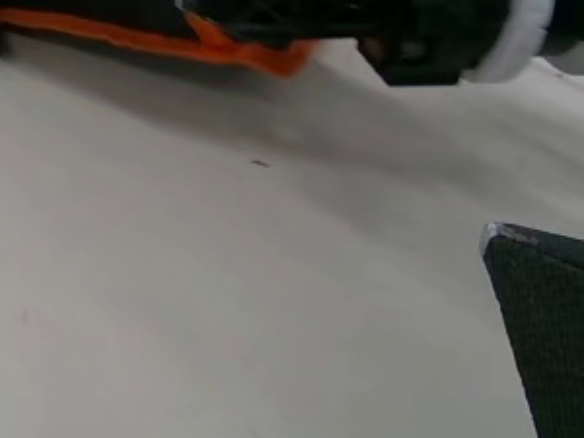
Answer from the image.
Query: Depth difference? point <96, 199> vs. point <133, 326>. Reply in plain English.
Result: That's about 3.3 cm.
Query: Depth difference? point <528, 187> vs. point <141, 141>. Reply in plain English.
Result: That's about 4.8 cm.
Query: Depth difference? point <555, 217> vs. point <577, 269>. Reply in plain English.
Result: That's about 22.5 cm.
